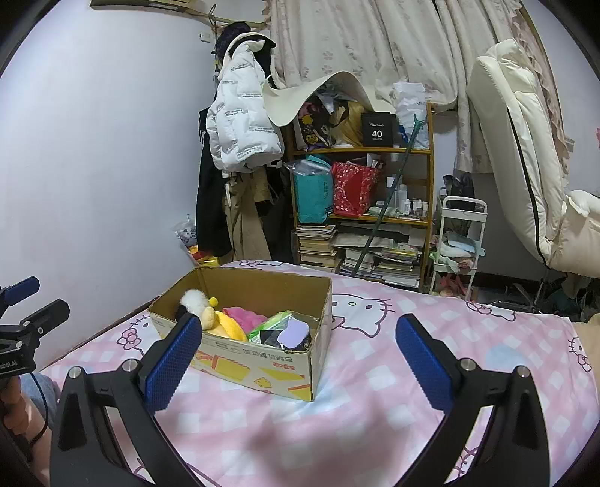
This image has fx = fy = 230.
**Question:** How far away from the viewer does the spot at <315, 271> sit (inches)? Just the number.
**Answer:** 23.9

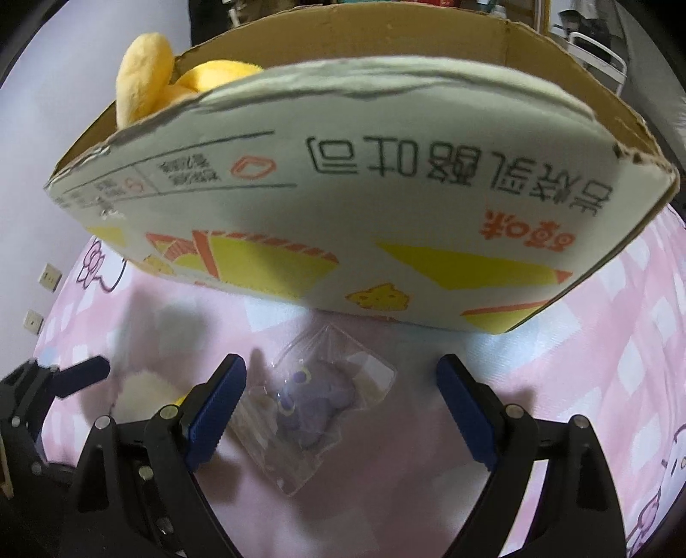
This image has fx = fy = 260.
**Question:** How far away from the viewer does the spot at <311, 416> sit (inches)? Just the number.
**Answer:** 4.2

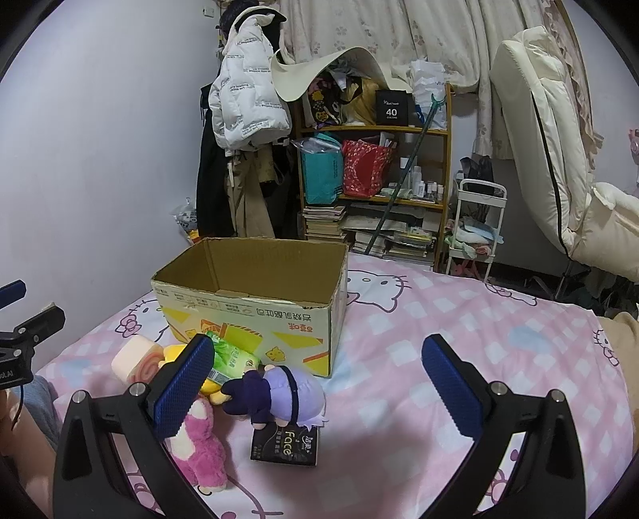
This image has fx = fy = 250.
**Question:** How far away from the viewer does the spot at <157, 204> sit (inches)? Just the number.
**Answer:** 40.9

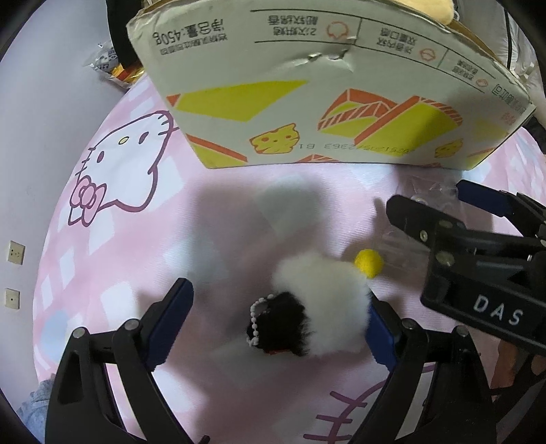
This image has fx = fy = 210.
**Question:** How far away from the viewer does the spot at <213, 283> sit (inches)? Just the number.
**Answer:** 4.6

